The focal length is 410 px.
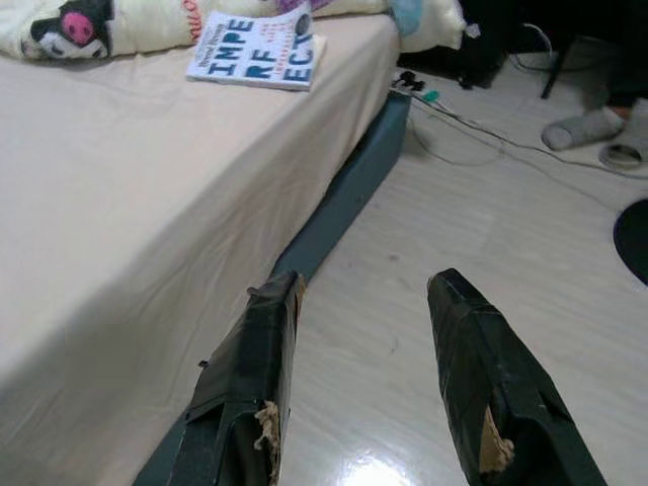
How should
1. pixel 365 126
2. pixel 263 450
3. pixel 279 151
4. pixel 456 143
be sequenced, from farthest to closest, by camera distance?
pixel 456 143, pixel 365 126, pixel 279 151, pixel 263 450

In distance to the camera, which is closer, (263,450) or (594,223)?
(263,450)

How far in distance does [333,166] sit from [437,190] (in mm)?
451

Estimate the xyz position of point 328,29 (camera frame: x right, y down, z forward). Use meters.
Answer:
(0.005, -0.375, 0.736)

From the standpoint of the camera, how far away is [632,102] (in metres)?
1.14

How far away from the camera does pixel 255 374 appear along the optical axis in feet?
0.22

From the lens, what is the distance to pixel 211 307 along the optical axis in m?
0.54

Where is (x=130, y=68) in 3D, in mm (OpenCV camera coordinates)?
(-316, -274, 659)

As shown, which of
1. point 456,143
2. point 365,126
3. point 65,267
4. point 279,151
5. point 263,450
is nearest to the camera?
point 263,450

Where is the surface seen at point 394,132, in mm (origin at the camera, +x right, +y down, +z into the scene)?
(170, -262, 1015)

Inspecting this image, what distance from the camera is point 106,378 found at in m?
0.43

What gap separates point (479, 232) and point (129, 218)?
2.590 ft

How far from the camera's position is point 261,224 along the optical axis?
59.3 centimetres

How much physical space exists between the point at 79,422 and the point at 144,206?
237 mm

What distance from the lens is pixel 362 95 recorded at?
75.5 centimetres

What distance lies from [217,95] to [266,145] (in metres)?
0.13

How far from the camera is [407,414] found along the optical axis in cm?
74.5

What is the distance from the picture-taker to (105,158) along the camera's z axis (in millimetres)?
527

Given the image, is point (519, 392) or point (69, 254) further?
point (69, 254)

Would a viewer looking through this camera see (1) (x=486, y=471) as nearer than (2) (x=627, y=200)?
Yes

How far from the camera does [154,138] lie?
552mm

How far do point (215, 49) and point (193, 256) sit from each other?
1.191 ft

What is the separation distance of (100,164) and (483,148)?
1.01 m
